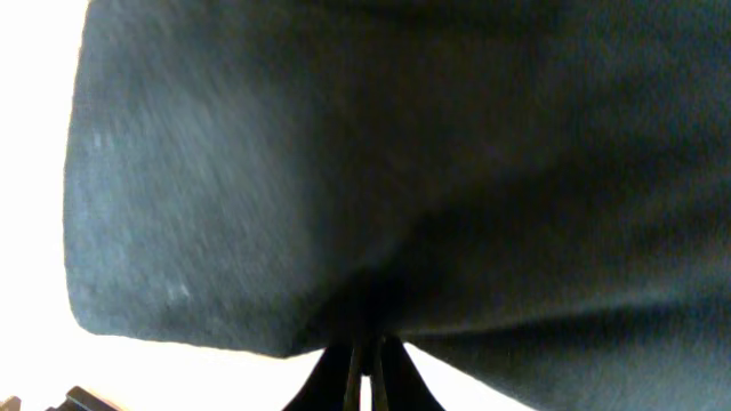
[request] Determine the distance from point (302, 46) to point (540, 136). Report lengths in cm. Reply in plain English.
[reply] The distance separating point (302, 46) and point (540, 136) is roughly 7.3 cm.
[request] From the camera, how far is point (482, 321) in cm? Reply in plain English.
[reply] Seen from the camera, point (482, 321) lies at a depth of 12.1 cm.
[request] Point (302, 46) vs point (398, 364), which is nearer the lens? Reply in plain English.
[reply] Looking at point (302, 46) and point (398, 364), the camera sits closer to point (398, 364).
